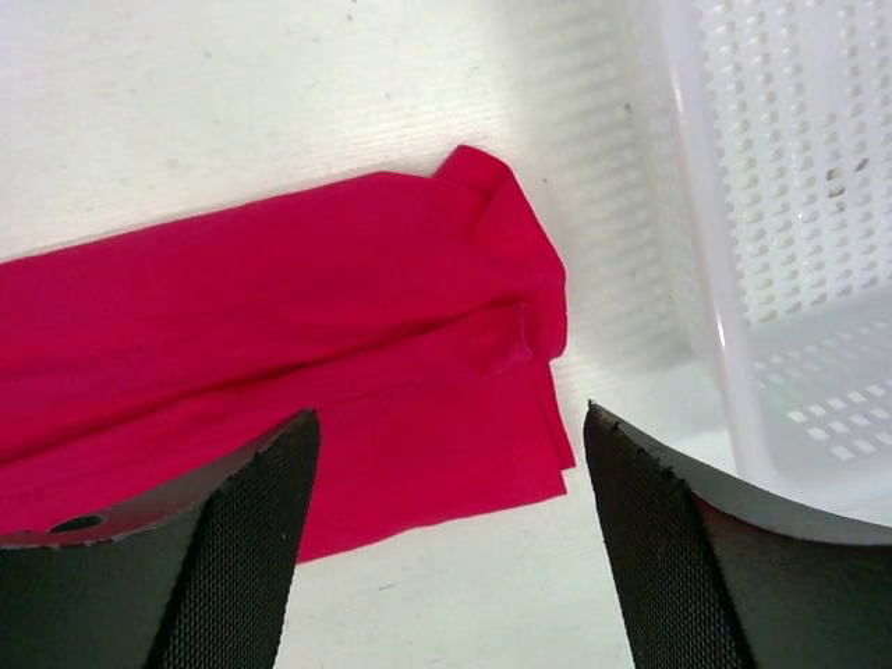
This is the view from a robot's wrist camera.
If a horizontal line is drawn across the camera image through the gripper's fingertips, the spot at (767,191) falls above it.
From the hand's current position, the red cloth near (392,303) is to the left.
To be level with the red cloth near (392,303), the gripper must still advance 10.0 cm.
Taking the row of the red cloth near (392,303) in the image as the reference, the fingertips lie below it.
